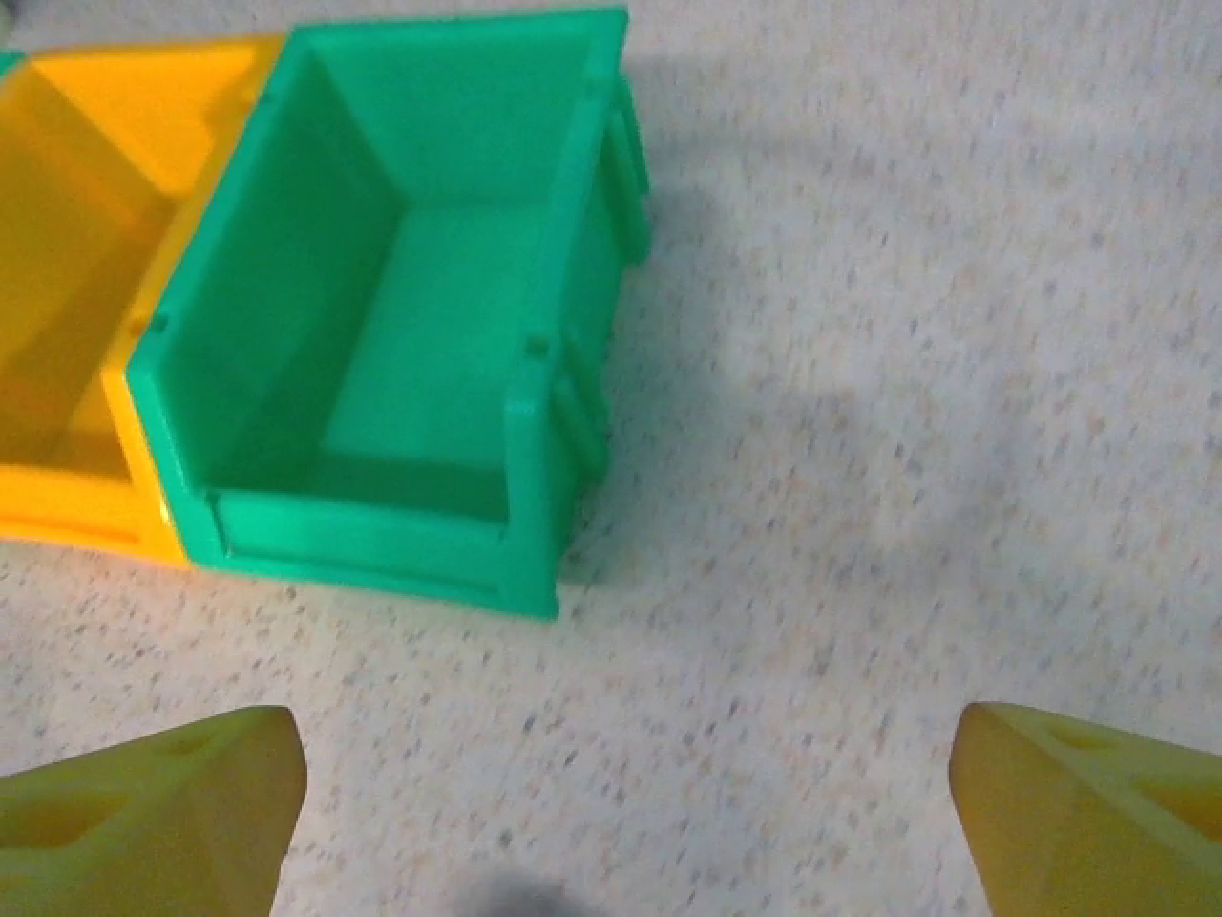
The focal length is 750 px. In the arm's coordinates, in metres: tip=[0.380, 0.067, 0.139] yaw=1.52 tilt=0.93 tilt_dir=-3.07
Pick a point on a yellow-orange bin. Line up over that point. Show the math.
Yellow-orange bin: pixel (117, 134)
Where the gripper would land: (705, 795)
Gap right in the picture ≈ -0.228 m
Gap up in the picture ≈ 0.259 m
Picture right, in the arm's axes = (cos(yaw), sin(yaw)) = (cos(1.52), sin(1.52)) = (0.051, 0.999)
Picture up, in the arm's axes = (-sin(yaw), cos(yaw)) = (-0.999, 0.051)
Move = gap right × picture right + gap up × picture up = -0.228 × (0.051, 0.999) + 0.259 × (-0.999, 0.051) = (-0.270, -0.215) m
New position = tip + move = (0.380, 0.067) + (-0.270, -0.215) = (0.110, -0.148) m
Length of the move = √((-0.270)² + (-0.215)²) = 0.345 m
Already lined up (within 0.02 m)? 0.345 ≥ 0.02, so no
